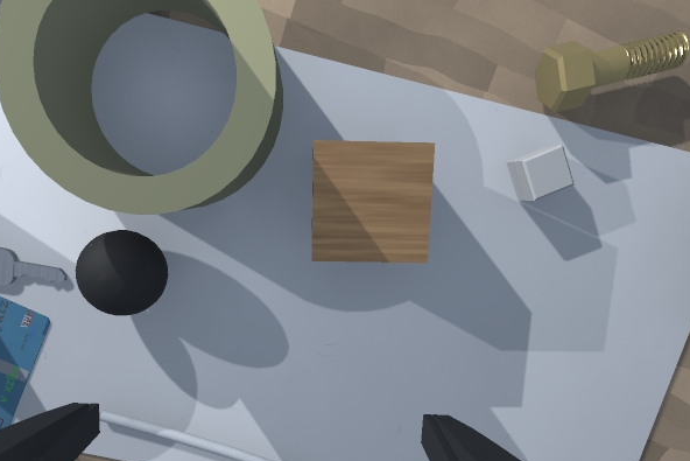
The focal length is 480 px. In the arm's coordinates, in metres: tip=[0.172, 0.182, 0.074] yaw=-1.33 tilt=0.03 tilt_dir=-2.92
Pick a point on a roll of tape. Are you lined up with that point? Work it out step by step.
Roll of tape: at (68, 126)
Going straight down, the gripper lands at: (287, 304)
Error right in the image ≈ -0.091 m
Error up in the image ≈ 0.080 m
Image right, in the arm's axes = (cos(yaw), sin(yaw)) = (cos(-1.33), sin(-1.33)) = (0.238, -0.971)
Image up, in the arm's axes = (-sin(yaw), cos(yaw)) = (0.971, 0.238)
Move = error right * image right + error up * image up = -0.091 * (0.238, -0.971) + 0.080 * (0.971, 0.238) = (0.056, 0.107) m
Target = tip + move = (0.172, 0.182) + (0.056, 0.107) = (0.228, 0.289) m
Length of the move = sqrt(0.056^2 + 0.107^2) = 0.121 m
Lined up (within 0.02 m)? 0.121 >= 0.02, so no
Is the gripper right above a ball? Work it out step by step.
Ball: at (121, 272)
Going straight down, the gripper lands at: (287, 304)
Error right in the image ≈ -0.069 m
Error up in the image ≈ 0.020 m
Image right, in the arm's axes = (cos(yaw), sin(yaw)) = (cos(-1.33), sin(-1.33)) = (0.238, -0.971)
Image up, in the arm's axes = (-sin(yaw), cos(yaw)) = (0.971, 0.238)
Move = error right * image right + error up * image up = -0.069 * (0.238, -0.971) + 0.020 * (0.971, 0.238) = (0.003, 0.072) m
Target = tip + move = (0.172, 0.182) + (0.003, 0.072) = (0.175, 0.254) m
Length of the move = sqrt(0.003^2 + 0.072^2) = 0.072 m
Lined up (within 0.02 m)? 0.072 >= 0.02, so no
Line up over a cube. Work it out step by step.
Cube: at (371, 201)
Going straight down, the gripper lands at: (287, 304)
Error right in the image ≈ 0.034 m
Error up in the image ≈ 0.055 m
Image right, in the arm's axes = (cos(yaw), sin(yaw)) = (cos(-1.33), sin(-1.33)) = (0.238, -0.971)
Image up, in the arm's axes = (-sin(yaw), cos(yaw)) = (0.971, 0.238)
Move = error right * image right + error up * image up = 0.034 * (0.238, -0.971) + 0.055 * (0.971, 0.238) = (0.061, -0.020) m
Target = tip + move = (0.172, 0.182) + (0.061, -0.020) = (0.233, 0.162) m
Length of the move = sqrt(0.061^2 + (-0.020)^2) = 0.064 m
Lined up to begin with (within 0.02 m)? 0.064 >= 0.02, so no
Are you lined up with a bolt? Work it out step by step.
Bolt: at (589, 69)
Going straight down, the gripper lands at: (287, 304)
Error right in the image ≈ 0.127 m
Error up in the image ≈ 0.115 m
Image right, in the arm's axes = (cos(yaw), sin(yaw)) = (cos(-1.33), sin(-1.33)) = (0.238, -0.971)
Image up, in the arm's axes = (-sin(yaw), cos(yaw)) = (0.971, 0.238)
Move = error right * image right + error up * image up = 0.127 * (0.238, -0.971) + 0.115 * (0.971, 0.238) = (0.142, -0.096) m
Target = tip + move = (0.172, 0.182) + (0.142, -0.096) = (0.314, 0.086) m
Length of the move = sqrt(0.142^2 + (-0.096)^2) = 0.171 m
Lined up (within 0.02 m)? 0.171 >= 0.02, so no
